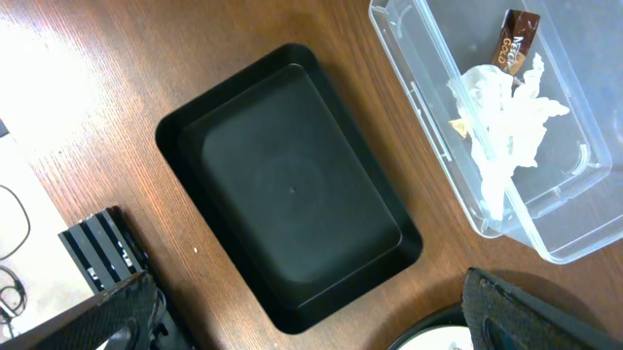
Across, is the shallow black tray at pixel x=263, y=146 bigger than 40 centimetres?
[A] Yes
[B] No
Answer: B
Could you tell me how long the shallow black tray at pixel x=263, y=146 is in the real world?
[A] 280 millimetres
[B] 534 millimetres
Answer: A
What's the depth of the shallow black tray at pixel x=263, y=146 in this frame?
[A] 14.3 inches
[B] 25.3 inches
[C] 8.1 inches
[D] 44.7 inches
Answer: A
